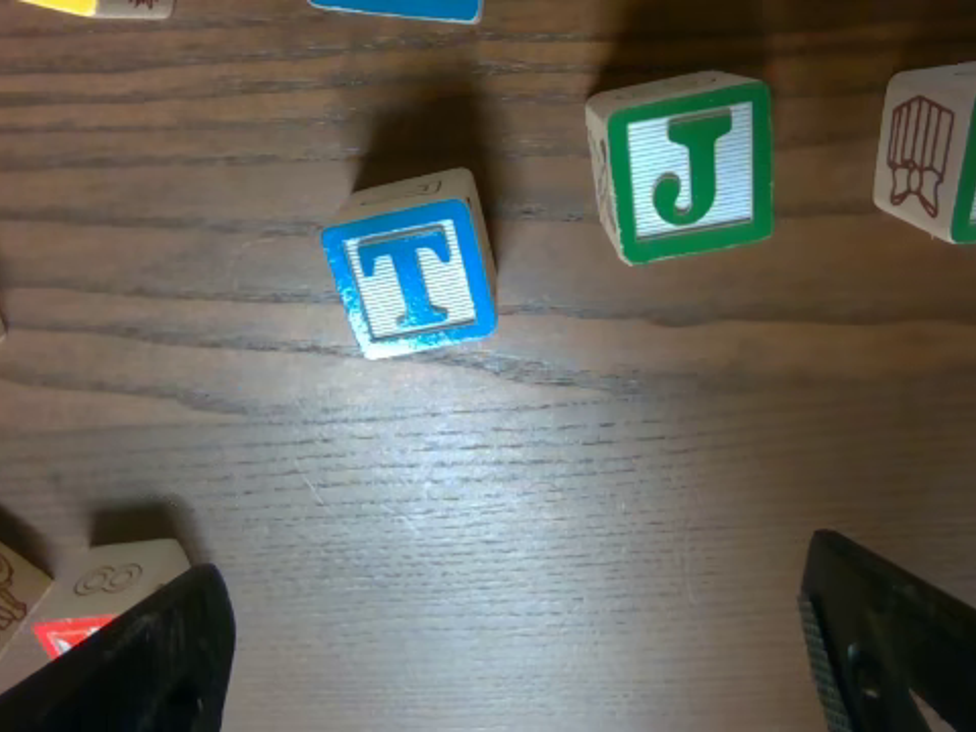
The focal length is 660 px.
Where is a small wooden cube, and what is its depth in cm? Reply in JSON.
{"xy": [405, 236], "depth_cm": 12.9}
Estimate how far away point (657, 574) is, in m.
0.211
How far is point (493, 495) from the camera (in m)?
0.196
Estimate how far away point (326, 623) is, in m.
0.221
